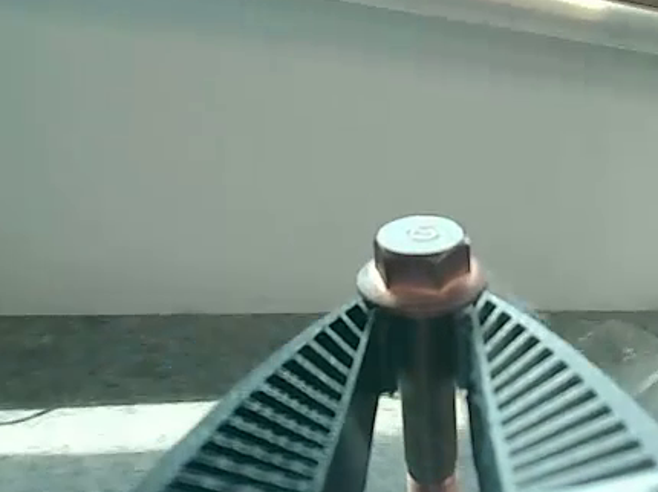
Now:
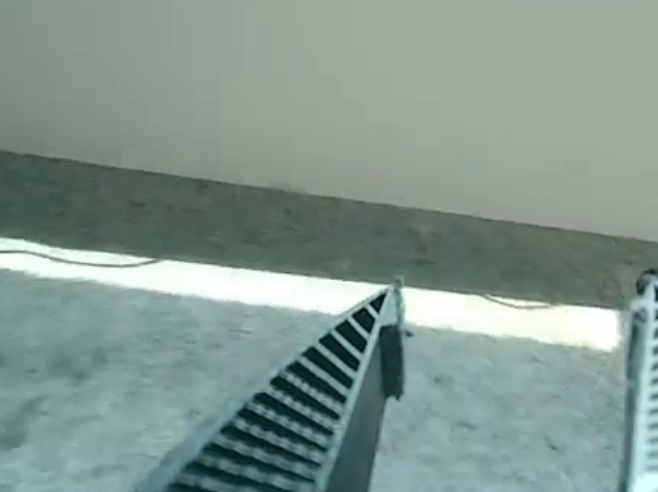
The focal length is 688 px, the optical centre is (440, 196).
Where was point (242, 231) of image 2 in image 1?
[134, 365]
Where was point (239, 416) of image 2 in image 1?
on the gripper
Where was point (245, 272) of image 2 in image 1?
[138, 408]
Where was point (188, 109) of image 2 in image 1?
[70, 251]
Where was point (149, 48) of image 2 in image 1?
[24, 199]
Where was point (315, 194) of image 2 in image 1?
[208, 314]
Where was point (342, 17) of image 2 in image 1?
[213, 148]
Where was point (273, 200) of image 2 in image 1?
[164, 327]
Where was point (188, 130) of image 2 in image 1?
[72, 271]
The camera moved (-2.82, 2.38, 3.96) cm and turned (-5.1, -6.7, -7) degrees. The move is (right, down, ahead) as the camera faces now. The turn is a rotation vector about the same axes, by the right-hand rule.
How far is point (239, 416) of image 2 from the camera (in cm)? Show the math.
In image 1: it moves with the camera, so can't triangulate
Depth by eye ≈ 9.5 cm
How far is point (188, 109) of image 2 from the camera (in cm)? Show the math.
In image 1: (70, 251)
Lens distortion: small
Corrected for the turn = (70, 251) rotated by (5.1, 6.7, 7) degrees = (168, 150)
Parallax in y = 150 − 109 = 41 px
Pixels from centre = 150 − 196 = -46 px
Depth = (focal length × move down − pixels from centre × move ahead) / parallax = (688 × 2.38 − (-46) × 3.96) / 41 = (1637.44 − (-182.16)) / 41 = 1819.6 / 41 = 44.4 cm
